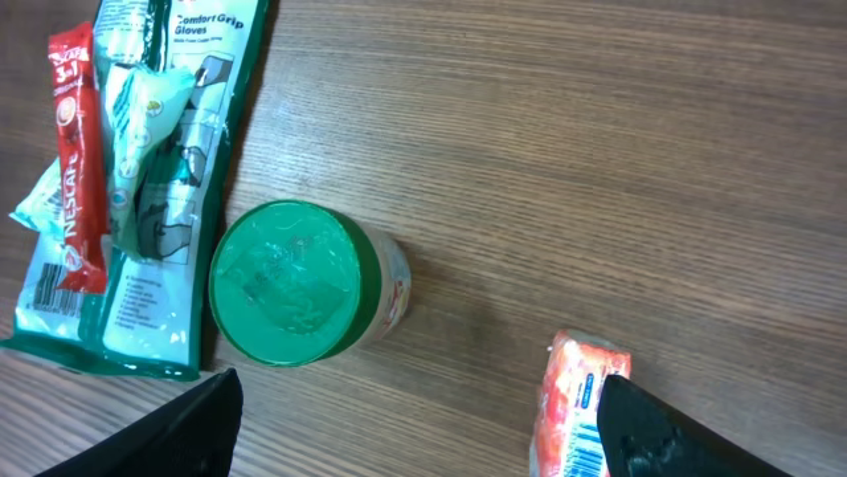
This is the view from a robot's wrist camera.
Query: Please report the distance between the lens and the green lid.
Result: about 6.6 in
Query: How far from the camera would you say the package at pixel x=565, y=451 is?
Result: about 6.5 in
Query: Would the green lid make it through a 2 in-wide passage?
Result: no
